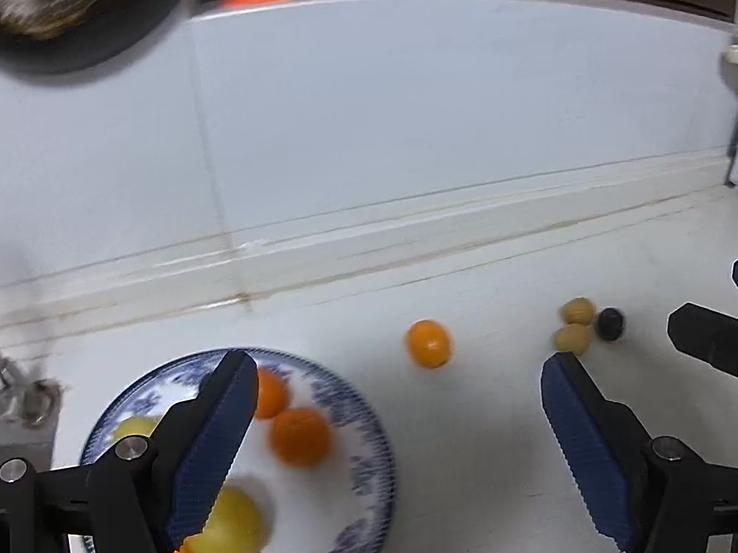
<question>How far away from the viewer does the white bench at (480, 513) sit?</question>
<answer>About 23.5 cm.</answer>
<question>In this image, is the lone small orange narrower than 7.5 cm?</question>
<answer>Yes.</answer>
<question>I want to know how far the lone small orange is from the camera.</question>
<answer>About 32.3 cm.</answer>
